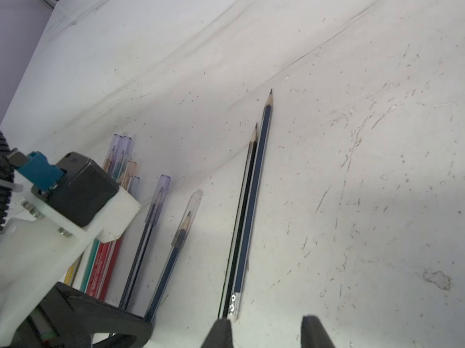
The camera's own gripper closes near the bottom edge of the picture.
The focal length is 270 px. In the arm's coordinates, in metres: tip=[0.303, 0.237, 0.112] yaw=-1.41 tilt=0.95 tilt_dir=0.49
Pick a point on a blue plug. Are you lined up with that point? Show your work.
Blue plug: at (38, 172)
Where the gripper would land if lowered vertically: (326, 320)
Error right in the picture ≈ -0.118 m
Error up in the picture ≈ 0.068 m
Picture right, in the arm's axes = (cos(yaw), sin(yaw)) = (cos(-1.41), sin(-1.41)) = (0.160, -0.987)
Picture up, in the arm's axes = (-sin(yaw), cos(yaw)) = (0.987, 0.160)
Move = error right × picture right + error up × picture up = -0.118 × (0.160, -0.987) + 0.068 × (0.987, 0.160) = (0.048, 0.127) m
New position = tip + move = (0.303, 0.237) + (0.048, 0.127) = (0.351, 0.364) m
Length of the move = √(0.048² + 0.127²) = 0.136 m
Lined up (within 0.02 m)? 0.136 ≥ 0.02, so no
